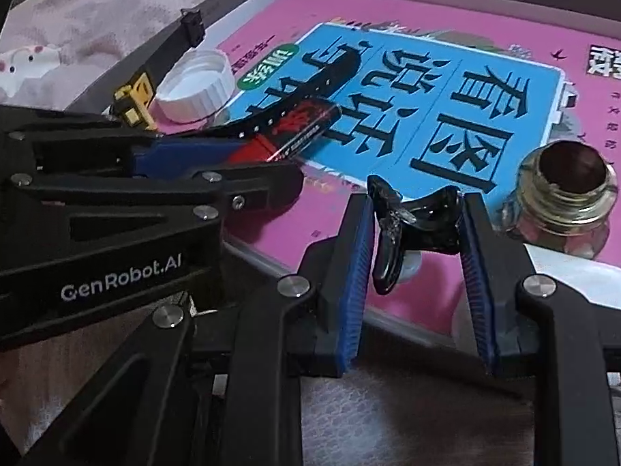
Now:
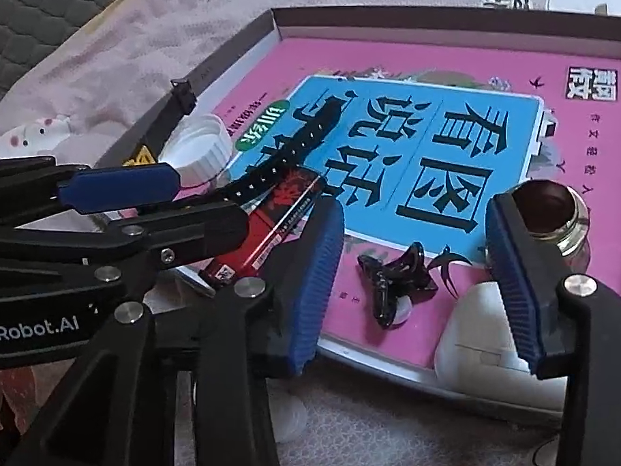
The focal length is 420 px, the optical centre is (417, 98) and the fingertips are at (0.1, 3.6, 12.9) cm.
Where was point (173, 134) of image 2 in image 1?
[176, 66]
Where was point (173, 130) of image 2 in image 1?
[176, 61]
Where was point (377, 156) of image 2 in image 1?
[392, 107]
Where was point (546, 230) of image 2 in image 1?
[573, 194]
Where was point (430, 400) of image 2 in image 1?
[441, 368]
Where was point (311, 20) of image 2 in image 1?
out of view
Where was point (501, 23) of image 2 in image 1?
out of view
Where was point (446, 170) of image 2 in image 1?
[465, 128]
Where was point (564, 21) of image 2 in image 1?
out of view
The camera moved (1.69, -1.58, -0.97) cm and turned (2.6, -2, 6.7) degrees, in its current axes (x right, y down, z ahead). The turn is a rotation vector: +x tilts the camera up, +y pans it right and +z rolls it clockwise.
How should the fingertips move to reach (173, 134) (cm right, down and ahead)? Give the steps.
In image 1: (176, 66)
Lens distortion: too large to triangulate
Depth ≈ 23.6 cm
Right of the camera ≈ -15.7 cm
Down from the camera ≈ 2.3 cm
From the fingertips = (right, down, depth) − fingertips = (-15.7, 2.3, 23.6) − (0.1, 3.6, 12.9) = (-15.8, -1.3, 10.7) cm
Is that point where the fingertips would close? no
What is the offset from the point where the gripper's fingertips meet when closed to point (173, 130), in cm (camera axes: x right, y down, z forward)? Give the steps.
In image 1: (176, 61)
Lens distortion: too large to triangulate
Depth ≈ 23.7 cm
Right of the camera ≈ -15.8 cm
Down from the camera ≈ 2.1 cm
From the fingertips = (right, down, depth) − fingertips = (-15.8, 2.1, 23.7) − (0.1, 3.6, 12.9) = (-15.9, -1.5, 10.8) cm
Is that point where the fingertips would close? no
